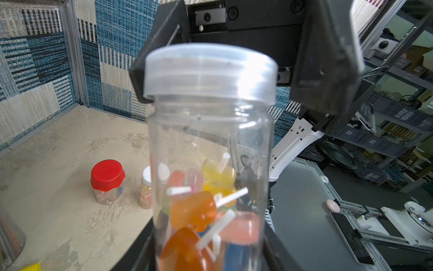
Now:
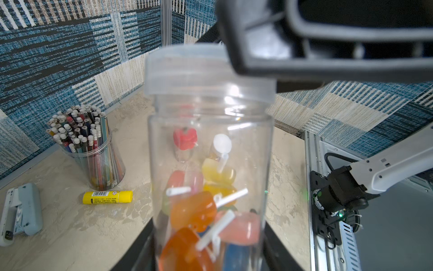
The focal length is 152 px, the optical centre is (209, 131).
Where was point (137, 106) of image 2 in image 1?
[39, 148]
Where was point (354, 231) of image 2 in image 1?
[270, 212]
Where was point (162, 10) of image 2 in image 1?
[67, 36]
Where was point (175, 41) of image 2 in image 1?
[88, 69]
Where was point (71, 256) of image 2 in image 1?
out of view
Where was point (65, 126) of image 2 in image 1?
out of view
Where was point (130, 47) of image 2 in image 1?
[21, 78]
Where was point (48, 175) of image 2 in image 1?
out of view
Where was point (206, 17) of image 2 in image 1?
[122, 47]
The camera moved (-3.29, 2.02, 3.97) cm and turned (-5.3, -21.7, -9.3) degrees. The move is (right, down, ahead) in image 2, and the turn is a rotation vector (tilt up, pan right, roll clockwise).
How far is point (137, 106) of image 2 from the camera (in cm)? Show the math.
Same point in image 1: (39, 148)
Lens distortion: small
Corrected for the turn = (39, 148) rotated by (5.3, 21.7, 9.3) degrees = (134, 115)
Parallax in y = 115 - 106 = 9 px, too small to triangulate
Depth ≈ 57.1 cm
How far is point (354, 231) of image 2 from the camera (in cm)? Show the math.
Same point in image 1: (270, 212)
Lens distortion: small, but non-square pixels can throw off triangulation
Depth ≈ 42.1 cm
